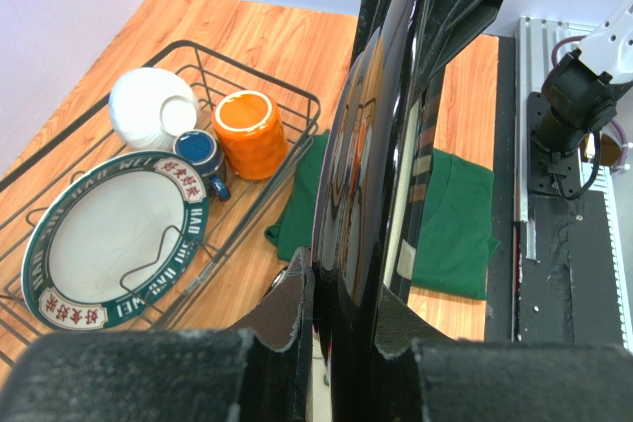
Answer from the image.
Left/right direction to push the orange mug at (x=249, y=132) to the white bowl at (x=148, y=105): left.
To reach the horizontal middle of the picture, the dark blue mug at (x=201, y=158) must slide right.
